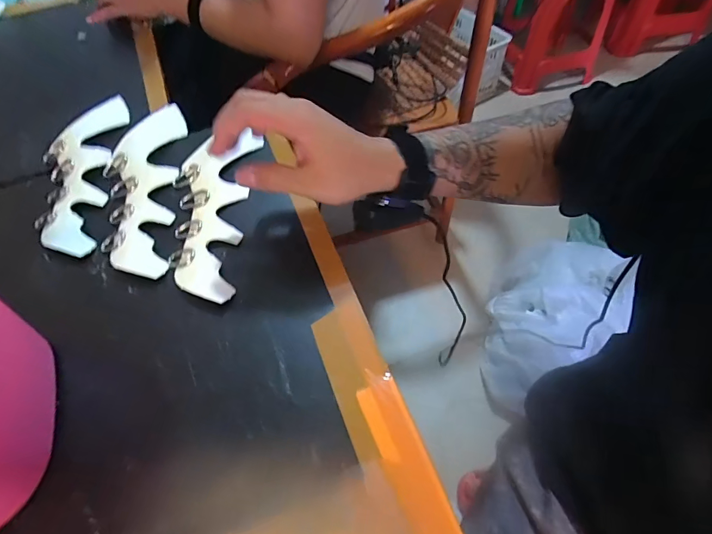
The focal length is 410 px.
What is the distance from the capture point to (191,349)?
338 millimetres

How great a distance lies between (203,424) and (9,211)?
0.356 metres

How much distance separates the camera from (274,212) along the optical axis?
41.4cm

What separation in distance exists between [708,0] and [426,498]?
7.993ft

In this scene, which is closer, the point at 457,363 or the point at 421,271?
the point at 457,363

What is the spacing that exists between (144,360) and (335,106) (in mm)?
740

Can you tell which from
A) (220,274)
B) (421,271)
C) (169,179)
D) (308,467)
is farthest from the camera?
(421,271)

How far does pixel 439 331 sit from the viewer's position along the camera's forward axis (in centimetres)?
109.6

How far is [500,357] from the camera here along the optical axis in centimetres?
98.7

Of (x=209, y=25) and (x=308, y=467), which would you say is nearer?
(x=308, y=467)

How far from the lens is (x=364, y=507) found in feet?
0.882

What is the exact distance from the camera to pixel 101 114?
51.7cm

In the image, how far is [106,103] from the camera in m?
0.518

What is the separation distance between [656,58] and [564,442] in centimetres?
217.1

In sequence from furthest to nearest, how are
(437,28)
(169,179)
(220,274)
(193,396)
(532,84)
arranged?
(532,84), (437,28), (169,179), (220,274), (193,396)

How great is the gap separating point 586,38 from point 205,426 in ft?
7.480

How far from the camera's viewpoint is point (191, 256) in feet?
1.255

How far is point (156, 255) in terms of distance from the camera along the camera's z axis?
38.3 cm

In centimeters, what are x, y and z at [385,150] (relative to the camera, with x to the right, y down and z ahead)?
(2.6, -10.0, 35.0)

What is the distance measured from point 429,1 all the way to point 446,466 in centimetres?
96.2

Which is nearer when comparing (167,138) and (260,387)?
(260,387)

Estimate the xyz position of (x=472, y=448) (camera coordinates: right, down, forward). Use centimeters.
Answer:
(28.1, 43.9, 97.8)

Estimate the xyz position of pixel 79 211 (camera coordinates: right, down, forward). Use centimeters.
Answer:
(-28.7, -5.8, 42.1)
